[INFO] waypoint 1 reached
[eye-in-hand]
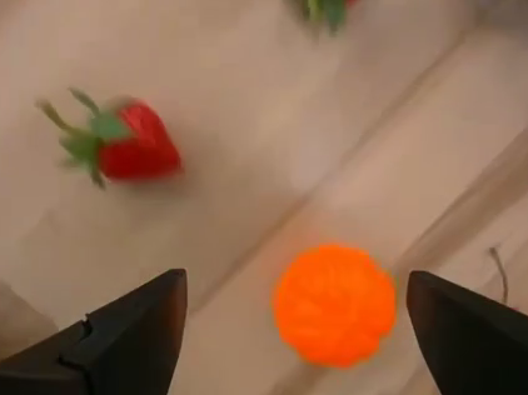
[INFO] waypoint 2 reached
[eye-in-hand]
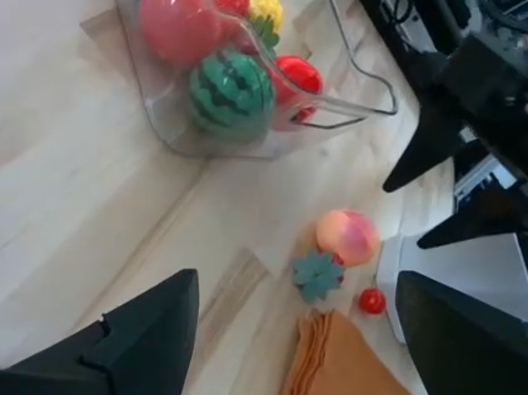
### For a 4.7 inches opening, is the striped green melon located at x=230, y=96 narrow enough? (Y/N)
Y

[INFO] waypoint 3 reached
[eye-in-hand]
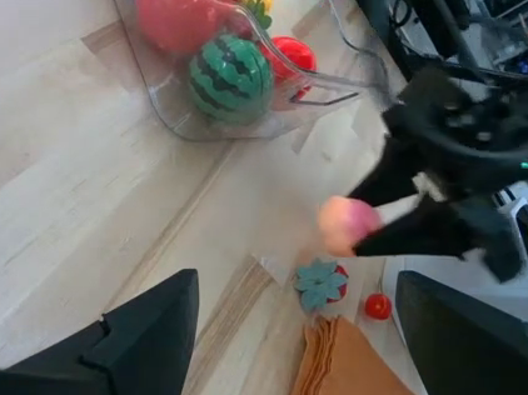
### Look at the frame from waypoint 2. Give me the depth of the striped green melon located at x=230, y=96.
9.9 inches

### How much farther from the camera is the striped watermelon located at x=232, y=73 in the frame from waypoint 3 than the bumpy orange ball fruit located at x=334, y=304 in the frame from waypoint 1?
3.7 inches

